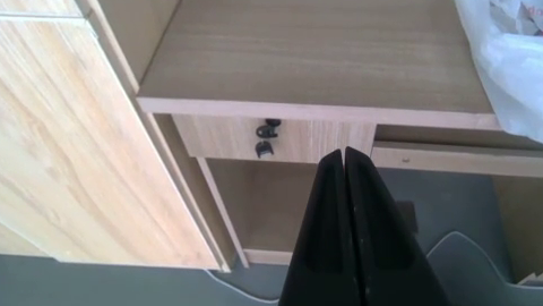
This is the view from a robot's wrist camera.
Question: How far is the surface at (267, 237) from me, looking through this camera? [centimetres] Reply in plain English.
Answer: The surface at (267, 237) has a depth from the camera of 100.5 cm.

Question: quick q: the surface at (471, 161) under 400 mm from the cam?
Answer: No

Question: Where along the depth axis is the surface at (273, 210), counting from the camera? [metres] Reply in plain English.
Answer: The surface at (273, 210) is at a depth of 1.051 m.

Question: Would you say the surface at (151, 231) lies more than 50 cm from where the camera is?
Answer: Yes

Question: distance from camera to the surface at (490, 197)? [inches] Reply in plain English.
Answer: In this image, the depth of the surface at (490, 197) is roughly 45.0 in.

